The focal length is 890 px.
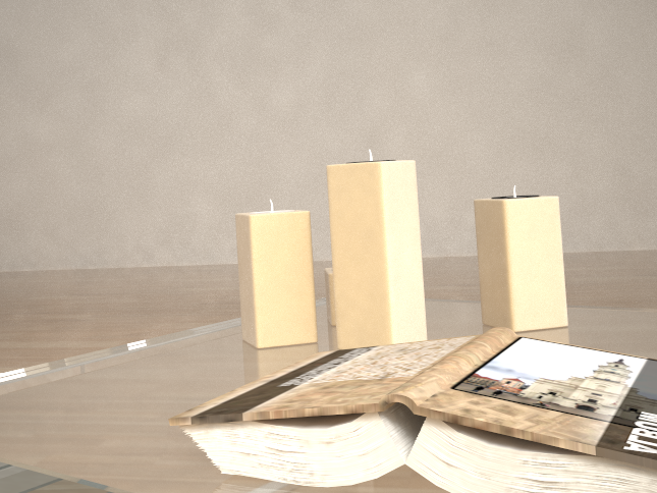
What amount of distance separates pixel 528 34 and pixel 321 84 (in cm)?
104

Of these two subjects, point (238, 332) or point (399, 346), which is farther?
point (238, 332)

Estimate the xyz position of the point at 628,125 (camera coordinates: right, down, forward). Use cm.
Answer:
(140, -57, 426)

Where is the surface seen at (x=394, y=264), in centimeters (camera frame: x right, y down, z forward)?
(6, 2, 86)

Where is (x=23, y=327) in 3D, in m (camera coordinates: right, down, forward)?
(-0.97, 0.26, 2.82)

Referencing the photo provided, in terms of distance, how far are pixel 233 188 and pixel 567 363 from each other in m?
4.12

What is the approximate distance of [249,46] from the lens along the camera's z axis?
456 cm

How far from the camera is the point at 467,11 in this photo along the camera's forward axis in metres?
4.34

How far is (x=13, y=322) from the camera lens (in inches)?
116

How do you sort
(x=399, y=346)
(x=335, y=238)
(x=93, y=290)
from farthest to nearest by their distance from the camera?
(x=93, y=290), (x=335, y=238), (x=399, y=346)

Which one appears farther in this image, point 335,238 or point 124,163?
point 124,163

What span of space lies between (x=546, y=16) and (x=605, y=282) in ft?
5.31

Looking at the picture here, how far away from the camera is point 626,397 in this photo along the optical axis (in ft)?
1.70

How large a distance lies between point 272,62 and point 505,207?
374 cm

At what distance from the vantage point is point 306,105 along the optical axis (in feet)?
14.9

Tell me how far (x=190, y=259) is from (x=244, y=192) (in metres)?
0.46

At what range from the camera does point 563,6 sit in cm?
426

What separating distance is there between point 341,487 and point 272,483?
0.13ft

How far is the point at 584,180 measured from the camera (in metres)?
4.32

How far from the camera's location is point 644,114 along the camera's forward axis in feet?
13.9

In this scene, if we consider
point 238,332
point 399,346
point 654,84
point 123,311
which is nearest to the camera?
point 399,346

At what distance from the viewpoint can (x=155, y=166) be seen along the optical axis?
470 cm

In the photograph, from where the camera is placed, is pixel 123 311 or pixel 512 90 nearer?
pixel 123 311
